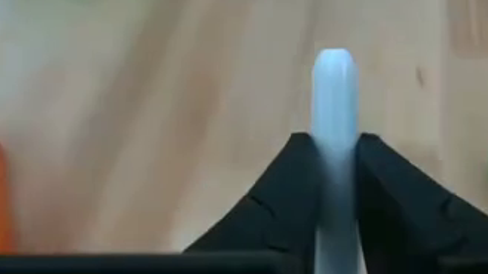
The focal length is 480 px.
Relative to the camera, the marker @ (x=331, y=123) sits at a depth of 10.0cm.
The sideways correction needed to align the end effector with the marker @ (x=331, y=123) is 0.2cm to the left.
